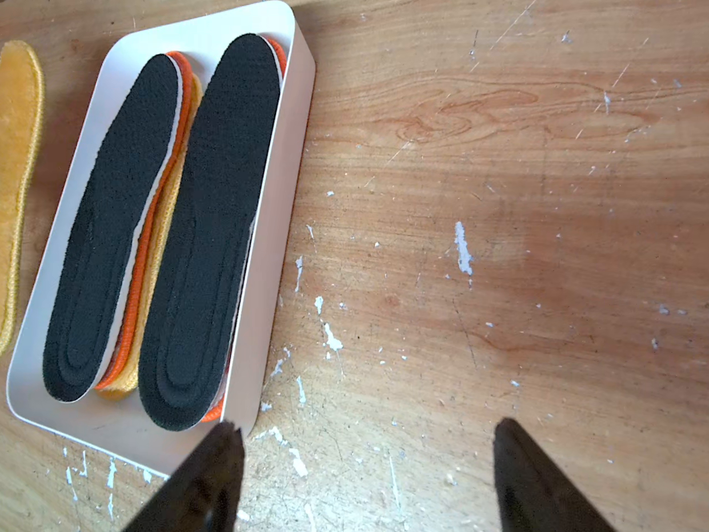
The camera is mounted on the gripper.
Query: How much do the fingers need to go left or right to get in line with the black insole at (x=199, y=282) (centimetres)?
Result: left: 10.4 cm
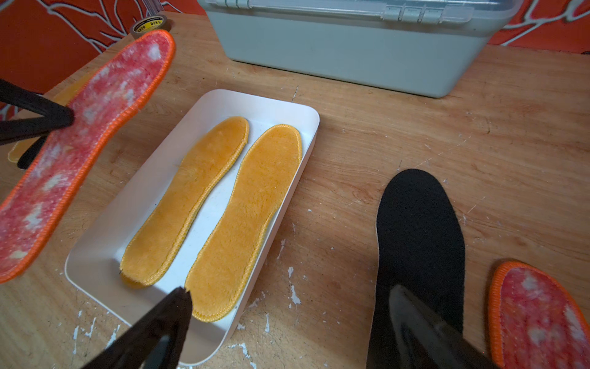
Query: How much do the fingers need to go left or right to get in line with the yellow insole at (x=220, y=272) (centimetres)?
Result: left: 7.2 cm
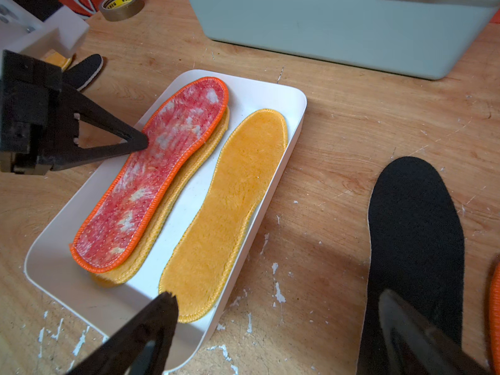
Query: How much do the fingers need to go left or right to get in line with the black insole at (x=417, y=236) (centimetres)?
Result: right: 12.9 cm
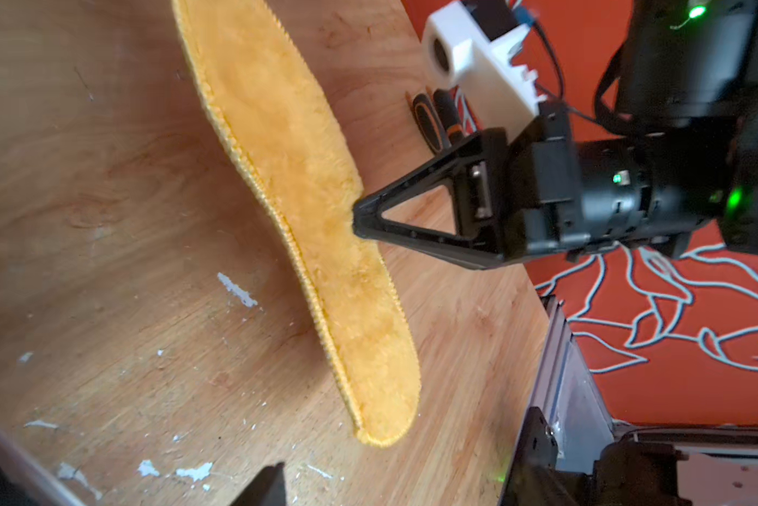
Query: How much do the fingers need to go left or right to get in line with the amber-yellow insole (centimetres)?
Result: left: 6.2 cm
